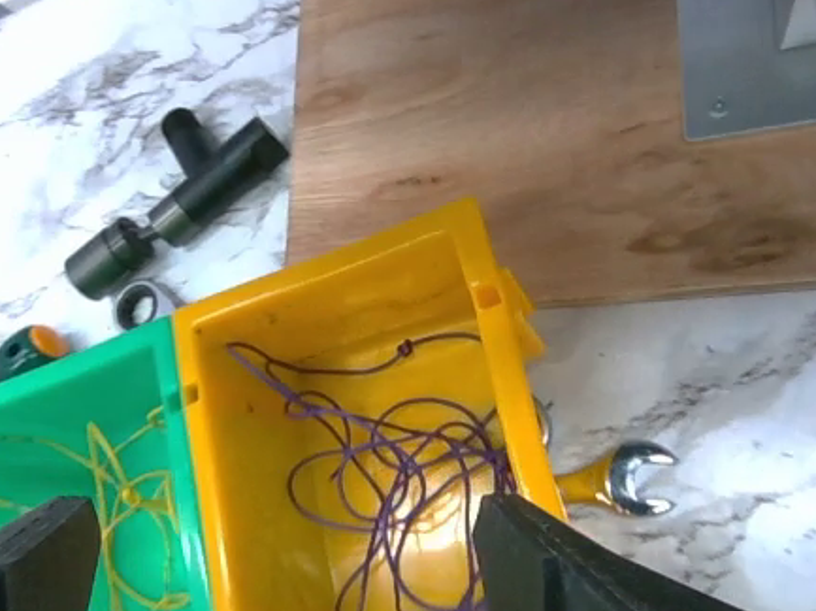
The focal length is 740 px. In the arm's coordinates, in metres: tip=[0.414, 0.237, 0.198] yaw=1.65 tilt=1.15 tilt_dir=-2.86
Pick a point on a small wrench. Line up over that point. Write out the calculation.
Small wrench: pixel (605, 483)
Going straight down, the gripper lands at: (470, 553)
Error right in the picture: about 0.053 m
Error up in the picture: about 0.025 m
Picture right, in the arm's axes = (cos(yaw), sin(yaw)) = (cos(1.65), sin(1.65)) = (-0.079, 0.997)
Picture up, in the arm's axes = (-sin(yaw), cos(yaw)) = (-0.997, -0.079)
Move = error right * picture right + error up * picture up = 0.053 * (-0.079, 0.997) + 0.025 * (-0.997, -0.079) = (-0.029, 0.051) m
Target = tip + move = (0.414, 0.237) + (-0.029, 0.051) = (0.385, 0.288) m
Distance to move = sqrt((-0.029)^2 + 0.051^2) = 0.059 m
Lined up before the move (within 0.02 m)? 0.059 >= 0.02, so no
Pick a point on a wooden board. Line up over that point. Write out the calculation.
Wooden board: pixel (513, 83)
Going straight down, the gripper lands at: (470, 553)
Error right in the picture: about 0.034 m
Error up in the picture: about 0.198 m
Picture right, in the arm's axes = (cos(yaw), sin(yaw)) = (cos(1.65), sin(1.65)) = (-0.079, 0.997)
Picture up, in the arm's axes = (-sin(yaw), cos(yaw)) = (-0.997, -0.079)
Move = error right * picture right + error up * picture up = 0.034 * (-0.079, 0.997) + 0.198 * (-0.997, -0.079) = (-0.200, 0.018) m
Target = tip + move = (0.414, 0.237) + (-0.200, 0.018) = (0.214, 0.255) m
Distance to move = sqrt((-0.200)^2 + 0.018^2) = 0.201 m
Lined up before the move (within 0.02 m)? 0.201 >= 0.02, so no
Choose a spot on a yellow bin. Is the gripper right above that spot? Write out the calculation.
Yellow bin: pixel (338, 310)
Going straight down, the gripper lands at: (470, 553)
Error right in the picture: about -0.032 m
Error up in the picture: about 0.088 m
Picture right, in the arm's axes = (cos(yaw), sin(yaw)) = (cos(1.65), sin(1.65)) = (-0.079, 0.997)
Picture up, in the arm's axes = (-sin(yaw), cos(yaw)) = (-0.997, -0.079)
Move = error right * picture right + error up * picture up = -0.032 * (-0.079, 0.997) + 0.088 * (-0.997, -0.079) = (-0.085, -0.039) m
Target = tip + move = (0.414, 0.237) + (-0.085, -0.039) = (0.329, 0.198) m
Distance to move = sqrt((-0.085)^2 + (-0.039)^2) = 0.094 m
Lined up (within 0.02 m)? 0.094 >= 0.02, so no
